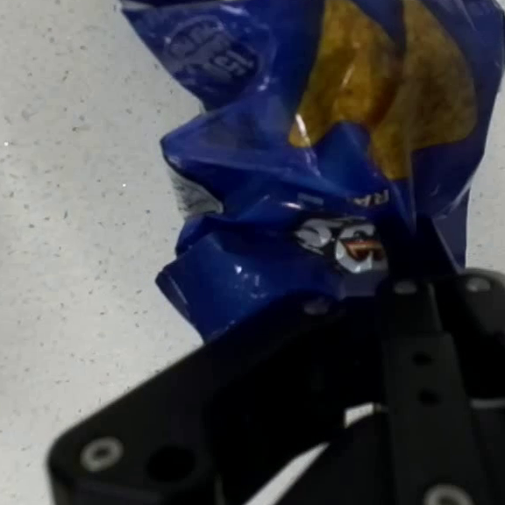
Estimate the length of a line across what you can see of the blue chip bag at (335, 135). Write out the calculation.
Actual size ~ 7.6 cm
Endpoints: (166, 159), (490, 115)
Size in pixels = sqrt((490 - 166)**2 + (159 - 115)**2) = 327 px
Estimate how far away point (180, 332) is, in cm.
35.2
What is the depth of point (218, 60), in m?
0.135
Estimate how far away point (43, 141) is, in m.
0.285
